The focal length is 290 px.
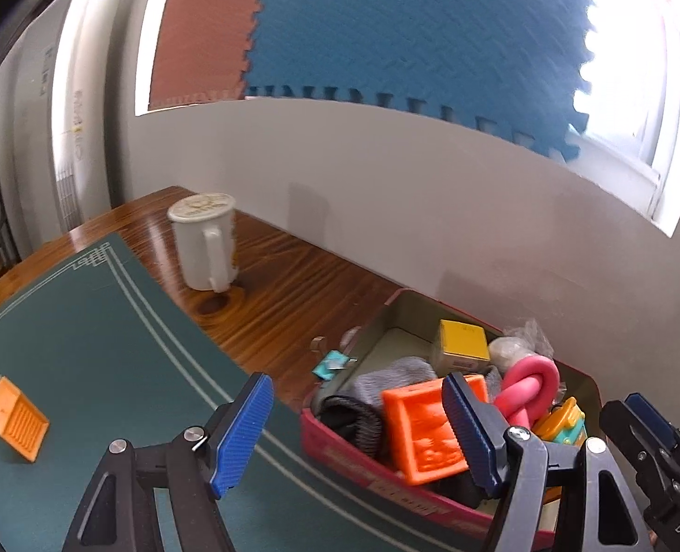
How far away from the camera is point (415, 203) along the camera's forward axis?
13.07 inches

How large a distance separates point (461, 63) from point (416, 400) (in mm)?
356

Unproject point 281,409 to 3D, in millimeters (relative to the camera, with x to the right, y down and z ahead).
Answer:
(-50, 111, 219)

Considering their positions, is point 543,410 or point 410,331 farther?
point 410,331

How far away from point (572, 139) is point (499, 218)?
0.467 ft

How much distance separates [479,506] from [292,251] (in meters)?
0.397

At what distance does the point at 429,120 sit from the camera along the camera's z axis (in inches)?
10.90

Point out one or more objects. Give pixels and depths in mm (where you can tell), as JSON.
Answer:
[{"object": "orange ridged block", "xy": [17, 419]}, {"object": "red-rimmed box", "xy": [353, 461], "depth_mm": 148}, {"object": "yellow block", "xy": [461, 344], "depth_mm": 226}, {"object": "white lidded mug", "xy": [205, 242], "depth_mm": 287}, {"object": "orange cube", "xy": [423, 434], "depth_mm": 128}, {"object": "grey sock", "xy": [395, 377], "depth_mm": 199}]

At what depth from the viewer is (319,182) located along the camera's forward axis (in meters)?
0.407

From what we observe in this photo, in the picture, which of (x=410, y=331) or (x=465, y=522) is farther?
(x=410, y=331)

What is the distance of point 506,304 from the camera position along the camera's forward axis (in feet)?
1.002

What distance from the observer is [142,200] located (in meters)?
0.589

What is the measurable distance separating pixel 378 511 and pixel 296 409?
11.0cm

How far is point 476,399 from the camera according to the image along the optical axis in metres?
0.085

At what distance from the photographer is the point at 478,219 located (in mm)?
291

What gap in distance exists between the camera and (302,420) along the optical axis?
0.162 meters

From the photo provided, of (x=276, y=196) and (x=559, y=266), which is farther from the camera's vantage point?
(x=276, y=196)

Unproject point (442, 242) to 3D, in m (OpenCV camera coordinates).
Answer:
(0.124, -0.042, 0.330)
